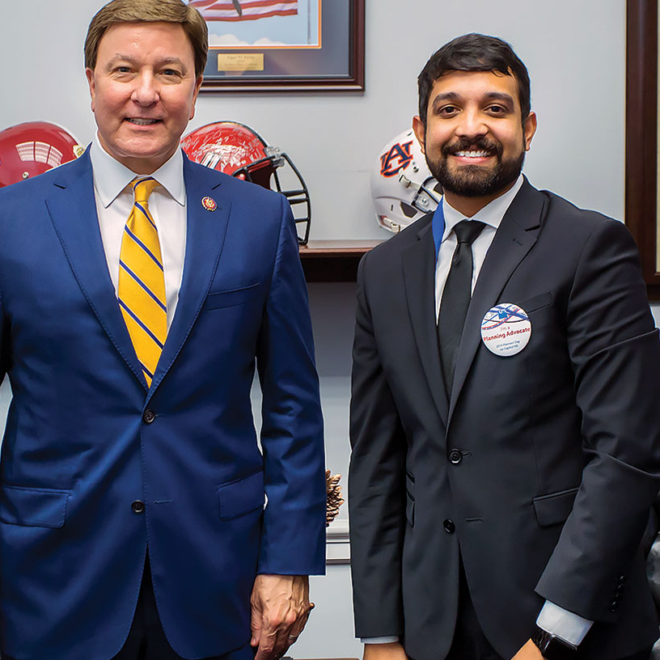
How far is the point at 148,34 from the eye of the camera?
1342 mm

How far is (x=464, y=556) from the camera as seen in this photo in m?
1.35

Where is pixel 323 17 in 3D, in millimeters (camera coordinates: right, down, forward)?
(-19, -868, 2504)

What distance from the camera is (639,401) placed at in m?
1.29

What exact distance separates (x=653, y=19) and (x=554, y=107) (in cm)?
36

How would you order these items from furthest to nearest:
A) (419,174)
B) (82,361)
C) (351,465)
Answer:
(419,174) → (351,465) → (82,361)

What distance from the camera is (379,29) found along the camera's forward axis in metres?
2.53

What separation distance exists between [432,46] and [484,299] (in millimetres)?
1386

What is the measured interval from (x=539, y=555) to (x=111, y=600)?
0.62 meters

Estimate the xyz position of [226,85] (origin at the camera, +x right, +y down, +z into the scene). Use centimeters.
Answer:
(-29, -68, 250)

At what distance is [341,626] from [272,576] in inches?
51.2

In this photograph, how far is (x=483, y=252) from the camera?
1443 millimetres

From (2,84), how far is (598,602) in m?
2.07

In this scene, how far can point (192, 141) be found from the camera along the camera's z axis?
2262 mm

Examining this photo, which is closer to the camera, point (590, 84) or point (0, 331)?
point (0, 331)

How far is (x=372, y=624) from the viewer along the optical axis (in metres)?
1.44

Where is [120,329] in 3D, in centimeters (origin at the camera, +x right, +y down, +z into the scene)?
(-30, 0, 130)

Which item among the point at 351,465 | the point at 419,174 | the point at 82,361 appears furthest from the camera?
the point at 419,174

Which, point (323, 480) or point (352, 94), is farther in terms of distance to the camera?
point (352, 94)

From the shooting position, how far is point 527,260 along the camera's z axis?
1.37 metres

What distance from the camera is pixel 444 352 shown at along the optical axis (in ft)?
4.61

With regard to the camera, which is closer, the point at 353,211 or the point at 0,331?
the point at 0,331

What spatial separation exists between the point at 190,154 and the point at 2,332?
102 centimetres
